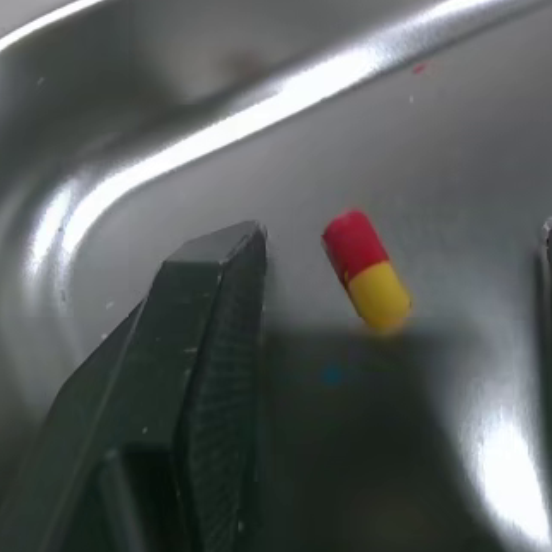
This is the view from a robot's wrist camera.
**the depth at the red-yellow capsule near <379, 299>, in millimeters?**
Approx. 99 millimeters

